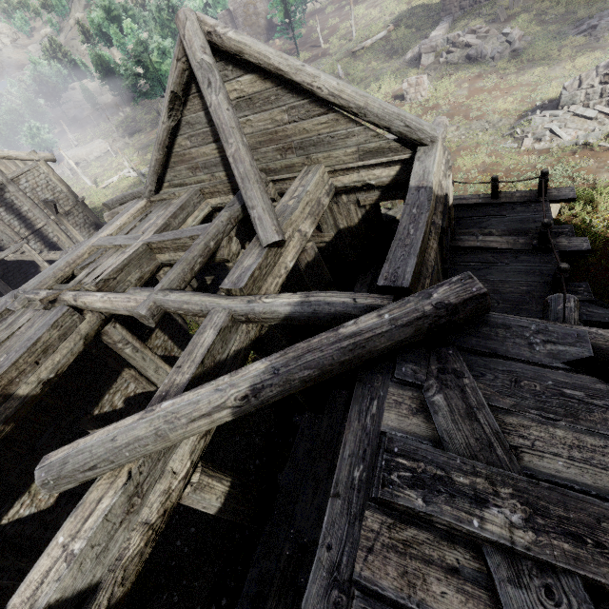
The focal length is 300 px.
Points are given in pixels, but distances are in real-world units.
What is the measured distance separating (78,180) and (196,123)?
51.0 meters

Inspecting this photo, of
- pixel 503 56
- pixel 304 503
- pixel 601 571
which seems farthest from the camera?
pixel 503 56

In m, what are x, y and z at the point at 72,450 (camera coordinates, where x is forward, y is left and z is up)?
(3.13, 2.38, -1.50)

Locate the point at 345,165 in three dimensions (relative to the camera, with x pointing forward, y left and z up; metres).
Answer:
(6.90, -0.94, 3.16)

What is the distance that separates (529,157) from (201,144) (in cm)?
1293

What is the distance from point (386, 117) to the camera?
581cm

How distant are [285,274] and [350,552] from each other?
14.0 ft

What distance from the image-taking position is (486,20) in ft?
68.3

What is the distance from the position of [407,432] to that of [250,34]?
3178 inches

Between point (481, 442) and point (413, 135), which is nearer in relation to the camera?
point (481, 442)

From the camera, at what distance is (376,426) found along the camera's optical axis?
104 inches

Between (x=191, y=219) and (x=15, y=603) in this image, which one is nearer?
(x=15, y=603)

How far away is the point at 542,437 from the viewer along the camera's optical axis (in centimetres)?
238

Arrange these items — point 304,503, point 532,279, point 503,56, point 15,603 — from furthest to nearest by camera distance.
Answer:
point 503,56 → point 532,279 → point 304,503 → point 15,603

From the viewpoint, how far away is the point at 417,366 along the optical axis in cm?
290

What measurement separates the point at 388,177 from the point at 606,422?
5832 millimetres

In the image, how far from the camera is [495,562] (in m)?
1.91

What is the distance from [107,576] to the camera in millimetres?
2934

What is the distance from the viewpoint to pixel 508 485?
2.11 meters

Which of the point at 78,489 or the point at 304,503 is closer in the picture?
the point at 304,503

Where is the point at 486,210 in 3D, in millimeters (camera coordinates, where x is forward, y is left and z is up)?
(8977, -5372, 2763)

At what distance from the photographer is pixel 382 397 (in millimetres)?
2803

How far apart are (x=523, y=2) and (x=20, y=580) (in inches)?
1499
